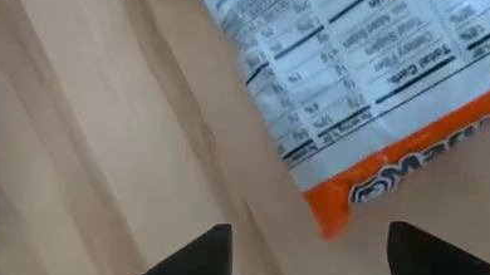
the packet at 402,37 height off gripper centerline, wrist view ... Up 2.0 inches
